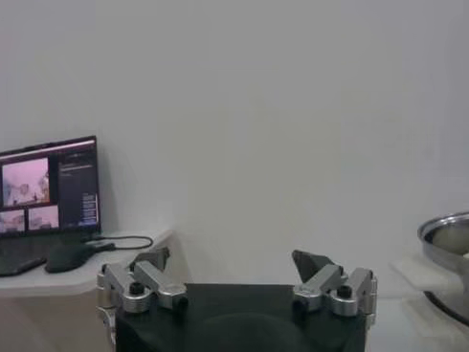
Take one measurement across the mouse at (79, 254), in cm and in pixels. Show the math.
True size ≈ 13.1 cm
Opposite edges: (47, 262), (114, 246)
Size in the image = √((114 - 47)² + (262 - 246)²) = 69 px
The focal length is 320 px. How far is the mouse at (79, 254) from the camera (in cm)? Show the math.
Depth = focal length × true size / size in the image = 320 × 13.1 / 69 = 60.8 cm
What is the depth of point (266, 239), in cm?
75.3
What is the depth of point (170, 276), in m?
0.822
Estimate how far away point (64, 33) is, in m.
0.869
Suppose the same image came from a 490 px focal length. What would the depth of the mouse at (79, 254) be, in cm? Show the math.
Depth = focal length × true size / size in the image = 490 × 13.1 / 69 = 93.0 cm
